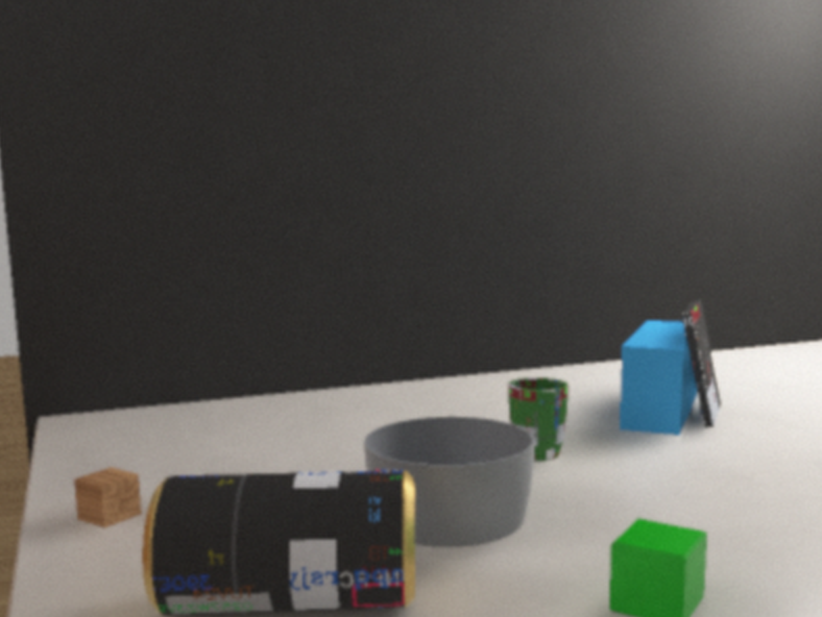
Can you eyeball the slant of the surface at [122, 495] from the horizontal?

approx. 90°

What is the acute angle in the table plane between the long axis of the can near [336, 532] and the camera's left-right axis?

approx. 0°

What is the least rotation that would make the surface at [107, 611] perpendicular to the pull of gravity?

approx. 0°

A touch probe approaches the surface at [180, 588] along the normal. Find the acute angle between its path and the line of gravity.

approx. 76°

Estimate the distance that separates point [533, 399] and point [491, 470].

approx. 15.3cm

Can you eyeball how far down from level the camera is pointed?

approx. 8°

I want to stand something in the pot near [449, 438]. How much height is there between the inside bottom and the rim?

approx. 4.8cm

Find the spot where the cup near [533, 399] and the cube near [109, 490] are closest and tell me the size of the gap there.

approx. 26.2cm

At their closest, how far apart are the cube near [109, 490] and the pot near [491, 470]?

approx. 14.2cm

